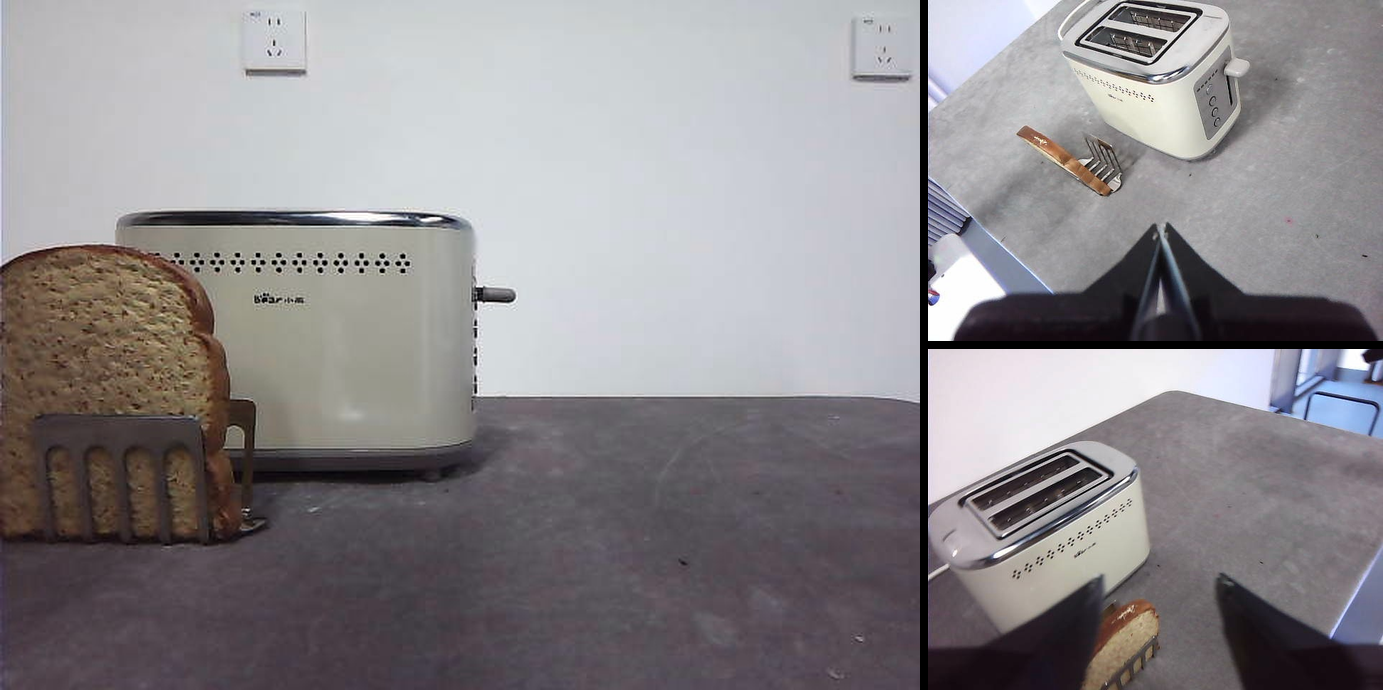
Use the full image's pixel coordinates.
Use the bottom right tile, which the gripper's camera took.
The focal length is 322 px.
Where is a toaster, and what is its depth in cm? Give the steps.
Pixel: (1049, 530)
Edge pixels: (953, 571), (1142, 497)
Apparent size = sqrt((1142 - 953)^2 + (571 - 497)^2) = 203 px
Real size ≈ 23.3 cm
Depth = focal length * real size / apparent size = 322 * 23.3 / 203 = 37.0 cm
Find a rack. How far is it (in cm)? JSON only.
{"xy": [1134, 668], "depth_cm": 39.2}
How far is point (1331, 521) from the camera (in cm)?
57.6
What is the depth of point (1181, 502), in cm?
65.6
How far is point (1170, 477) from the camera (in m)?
0.73
